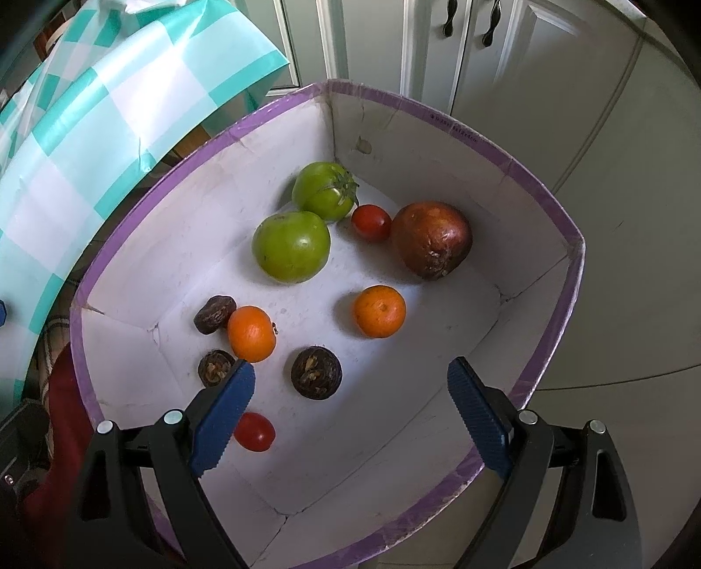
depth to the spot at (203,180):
7.0 inches
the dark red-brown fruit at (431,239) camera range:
7.2 inches
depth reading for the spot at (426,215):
7.3 inches
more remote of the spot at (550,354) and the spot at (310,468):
The spot at (310,468)
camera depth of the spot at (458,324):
8.6 inches
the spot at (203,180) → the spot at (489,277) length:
10.1 inches
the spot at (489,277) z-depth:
8.8 inches
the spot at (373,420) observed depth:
7.7 inches
